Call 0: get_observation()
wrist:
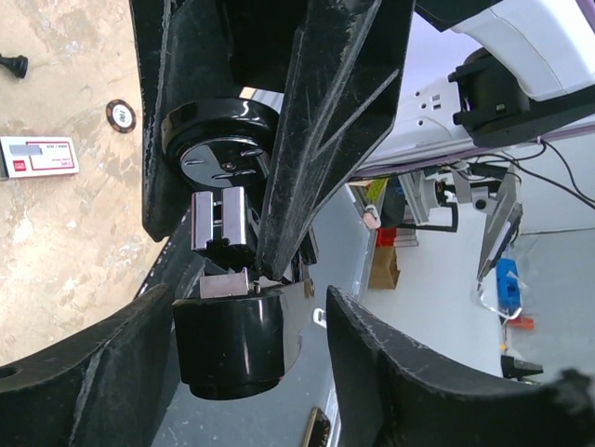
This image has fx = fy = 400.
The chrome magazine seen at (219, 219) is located 4.6 cm from the end effector's fingertips.
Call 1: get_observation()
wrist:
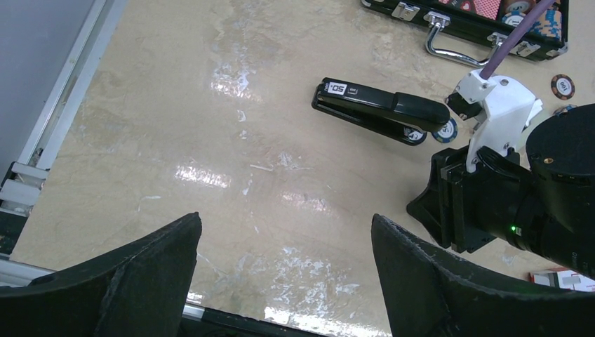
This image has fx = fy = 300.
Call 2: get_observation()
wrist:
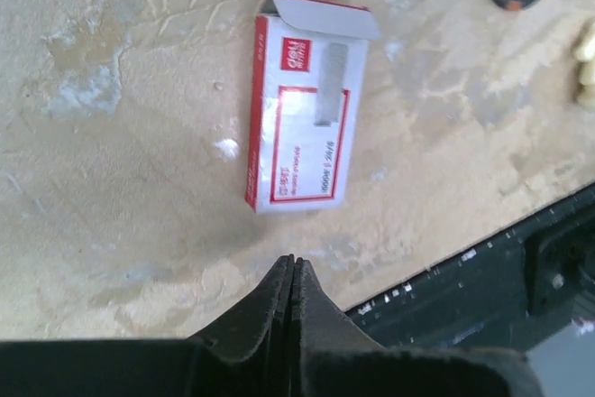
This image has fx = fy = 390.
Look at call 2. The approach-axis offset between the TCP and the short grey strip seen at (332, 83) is 4.0 cm.
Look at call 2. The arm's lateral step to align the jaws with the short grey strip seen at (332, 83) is 1.4 cm right.
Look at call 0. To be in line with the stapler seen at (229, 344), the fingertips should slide 0.2 cm left.
